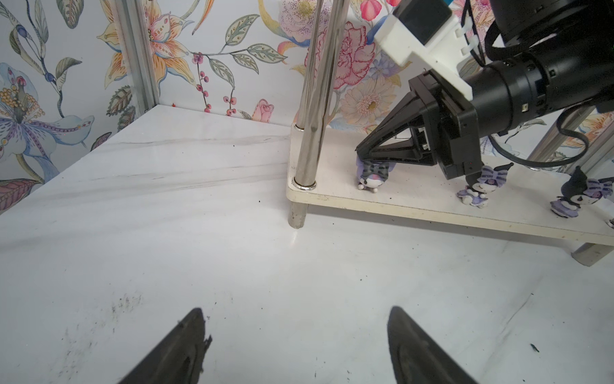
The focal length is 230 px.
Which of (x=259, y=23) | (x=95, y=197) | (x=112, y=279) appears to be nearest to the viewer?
(x=112, y=279)

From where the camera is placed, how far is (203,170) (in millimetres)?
369

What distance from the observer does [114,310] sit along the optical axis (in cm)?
19.7

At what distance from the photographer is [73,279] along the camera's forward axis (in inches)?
8.19

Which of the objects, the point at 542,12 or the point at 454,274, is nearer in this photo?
the point at 542,12

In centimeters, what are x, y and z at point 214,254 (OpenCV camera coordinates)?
(-10.7, 6.7, 25.9)

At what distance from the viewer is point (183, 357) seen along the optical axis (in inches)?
2.98

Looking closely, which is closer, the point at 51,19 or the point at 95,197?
the point at 95,197

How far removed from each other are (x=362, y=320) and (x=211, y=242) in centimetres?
18.7

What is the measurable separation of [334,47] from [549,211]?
1.259ft

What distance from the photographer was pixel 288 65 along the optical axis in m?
0.541

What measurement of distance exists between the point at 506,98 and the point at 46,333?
1.387ft

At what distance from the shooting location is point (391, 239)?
33.5cm

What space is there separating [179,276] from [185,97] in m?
0.485

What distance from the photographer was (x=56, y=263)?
21.5cm

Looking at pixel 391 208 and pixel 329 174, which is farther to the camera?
pixel 329 174

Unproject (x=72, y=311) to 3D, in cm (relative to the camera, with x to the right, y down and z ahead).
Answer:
(-20.3, 9.7, 18.9)

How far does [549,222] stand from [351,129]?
16.59 inches

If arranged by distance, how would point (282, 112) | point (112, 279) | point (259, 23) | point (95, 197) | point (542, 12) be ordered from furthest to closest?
point (282, 112) > point (259, 23) > point (95, 197) > point (112, 279) > point (542, 12)

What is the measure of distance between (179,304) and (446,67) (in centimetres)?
30.6

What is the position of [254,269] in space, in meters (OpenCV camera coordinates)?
(-0.059, 0.081, 0.256)

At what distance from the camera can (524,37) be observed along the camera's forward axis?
0.202 meters

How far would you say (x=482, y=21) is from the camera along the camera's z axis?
51.6 centimetres
